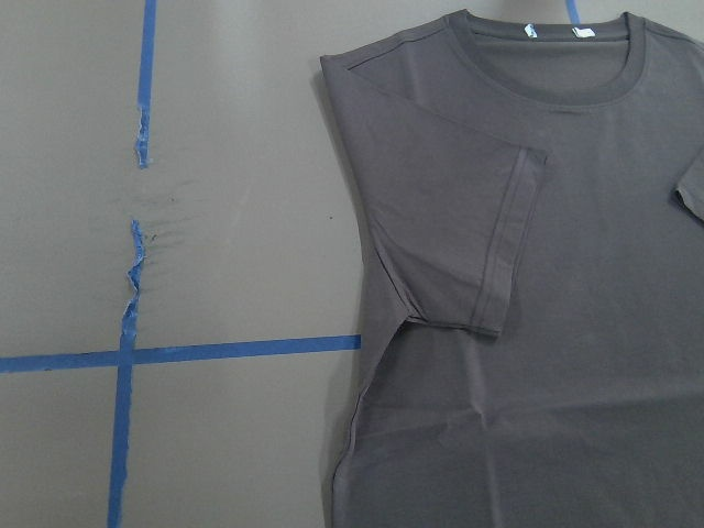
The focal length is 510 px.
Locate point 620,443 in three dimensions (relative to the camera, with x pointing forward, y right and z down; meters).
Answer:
(0.350, 0.184, 0.121)

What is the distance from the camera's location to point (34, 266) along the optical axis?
0.353m

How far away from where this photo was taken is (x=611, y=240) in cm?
41.0

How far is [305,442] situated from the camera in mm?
330

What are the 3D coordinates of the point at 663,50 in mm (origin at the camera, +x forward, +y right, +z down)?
(496, 303, -212)

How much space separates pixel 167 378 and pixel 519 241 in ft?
0.905

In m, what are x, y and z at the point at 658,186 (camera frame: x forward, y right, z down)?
(0.434, 0.260, -0.069)

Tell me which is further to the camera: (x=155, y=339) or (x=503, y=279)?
(x=503, y=279)

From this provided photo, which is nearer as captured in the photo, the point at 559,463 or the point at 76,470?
the point at 76,470

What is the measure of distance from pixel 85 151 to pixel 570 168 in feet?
1.278

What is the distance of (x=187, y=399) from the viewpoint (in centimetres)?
33.2

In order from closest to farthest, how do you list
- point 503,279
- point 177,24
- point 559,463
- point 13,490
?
1. point 13,490
2. point 559,463
3. point 503,279
4. point 177,24

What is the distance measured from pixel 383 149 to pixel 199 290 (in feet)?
0.605

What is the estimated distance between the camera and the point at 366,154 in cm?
41.5

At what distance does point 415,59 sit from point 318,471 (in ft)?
1.153

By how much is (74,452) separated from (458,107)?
0.388 metres

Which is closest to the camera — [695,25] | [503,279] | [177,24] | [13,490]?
[13,490]

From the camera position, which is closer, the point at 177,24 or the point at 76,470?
the point at 76,470

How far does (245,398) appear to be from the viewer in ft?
1.103

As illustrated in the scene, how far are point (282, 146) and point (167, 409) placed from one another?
21.4 cm

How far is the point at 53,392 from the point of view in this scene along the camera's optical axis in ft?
1.065

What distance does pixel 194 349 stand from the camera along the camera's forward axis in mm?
344

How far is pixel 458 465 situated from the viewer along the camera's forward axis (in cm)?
33.4
